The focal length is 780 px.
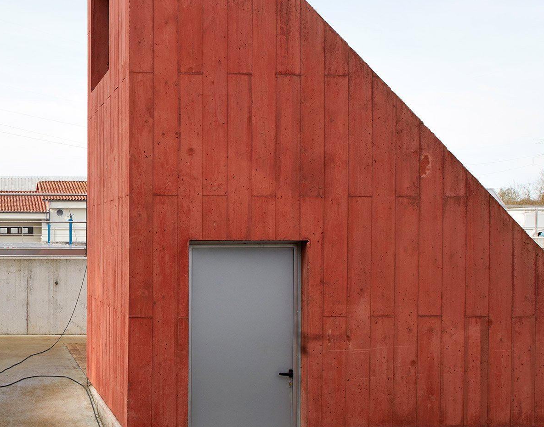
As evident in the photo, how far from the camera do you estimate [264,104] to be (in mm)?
7124

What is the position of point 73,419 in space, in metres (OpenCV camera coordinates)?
(-2.41, 2.50, 9.48)

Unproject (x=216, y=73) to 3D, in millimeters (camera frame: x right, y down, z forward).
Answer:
(-509, -1280, 7019)

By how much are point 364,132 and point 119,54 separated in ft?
7.98

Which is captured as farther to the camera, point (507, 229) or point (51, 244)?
point (51, 244)

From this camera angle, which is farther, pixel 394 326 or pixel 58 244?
pixel 58 244

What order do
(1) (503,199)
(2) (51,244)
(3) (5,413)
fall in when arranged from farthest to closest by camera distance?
(1) (503,199) → (2) (51,244) → (3) (5,413)

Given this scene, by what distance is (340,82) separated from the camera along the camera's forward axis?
7.25 meters

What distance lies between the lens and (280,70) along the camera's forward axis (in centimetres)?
712

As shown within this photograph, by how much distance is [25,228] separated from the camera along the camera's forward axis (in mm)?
43609

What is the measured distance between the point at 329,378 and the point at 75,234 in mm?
29079

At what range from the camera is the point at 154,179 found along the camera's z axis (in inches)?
272

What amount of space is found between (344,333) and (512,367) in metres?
1.68

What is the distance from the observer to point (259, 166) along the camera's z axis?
23.4 feet

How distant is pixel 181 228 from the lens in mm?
6990

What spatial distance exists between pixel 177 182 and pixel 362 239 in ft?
5.95

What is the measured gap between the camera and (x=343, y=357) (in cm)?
731

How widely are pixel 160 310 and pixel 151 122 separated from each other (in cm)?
168

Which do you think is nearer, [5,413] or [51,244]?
[5,413]

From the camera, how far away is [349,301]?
7327mm

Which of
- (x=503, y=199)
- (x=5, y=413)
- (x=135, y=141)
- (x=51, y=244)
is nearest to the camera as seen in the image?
(x=135, y=141)

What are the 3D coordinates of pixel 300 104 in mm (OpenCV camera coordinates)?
(262, -1007, 7184)

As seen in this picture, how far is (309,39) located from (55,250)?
1717cm
